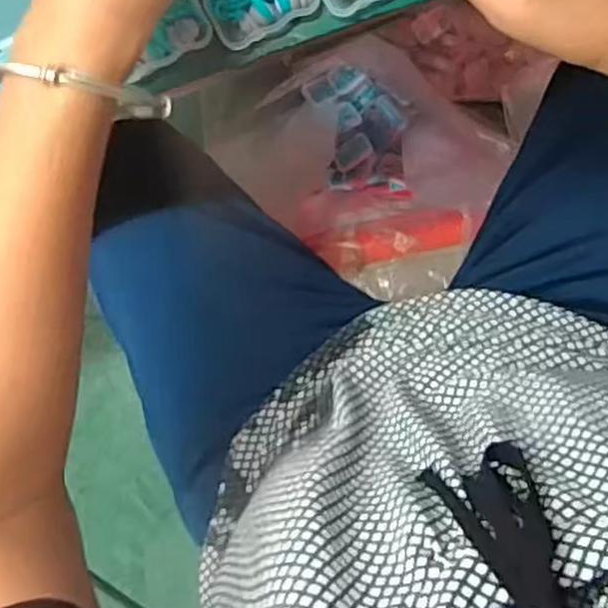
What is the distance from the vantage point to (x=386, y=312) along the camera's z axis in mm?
460

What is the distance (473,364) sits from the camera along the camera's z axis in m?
0.40

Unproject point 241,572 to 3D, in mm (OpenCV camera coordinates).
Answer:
(-24, 105, 322)

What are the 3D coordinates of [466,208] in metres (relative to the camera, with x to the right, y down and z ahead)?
(0.145, -0.088, 0.601)

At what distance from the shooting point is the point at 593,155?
0.50 meters

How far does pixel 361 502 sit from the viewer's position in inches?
12.76

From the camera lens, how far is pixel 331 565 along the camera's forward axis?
296 millimetres

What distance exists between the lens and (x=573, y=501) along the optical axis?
0.29 meters

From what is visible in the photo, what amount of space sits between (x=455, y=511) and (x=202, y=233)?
0.966ft

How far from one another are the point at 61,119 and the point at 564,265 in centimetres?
37.8

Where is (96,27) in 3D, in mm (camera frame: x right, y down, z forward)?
(-79, -106, 253)

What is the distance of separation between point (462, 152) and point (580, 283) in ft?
1.04

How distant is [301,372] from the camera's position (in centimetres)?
46.8

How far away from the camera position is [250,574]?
12.49 inches

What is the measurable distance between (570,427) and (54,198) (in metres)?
0.24

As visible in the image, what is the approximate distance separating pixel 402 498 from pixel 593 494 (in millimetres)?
78

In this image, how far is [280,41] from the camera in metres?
0.34

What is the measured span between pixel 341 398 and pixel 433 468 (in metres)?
0.07
